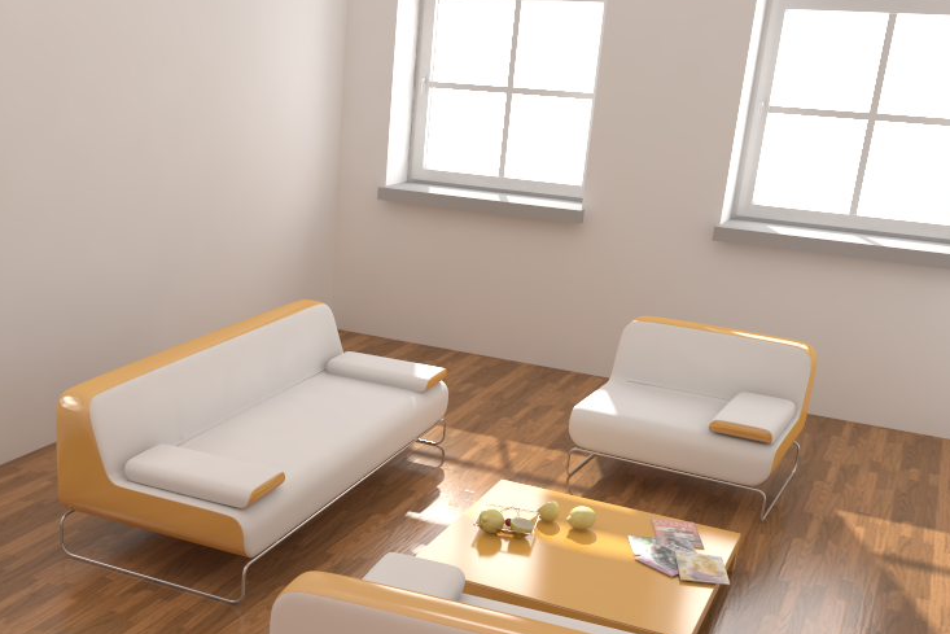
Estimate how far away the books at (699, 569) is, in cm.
419.8
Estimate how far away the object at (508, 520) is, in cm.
445.3
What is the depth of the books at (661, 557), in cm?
426.3
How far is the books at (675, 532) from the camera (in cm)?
450.5
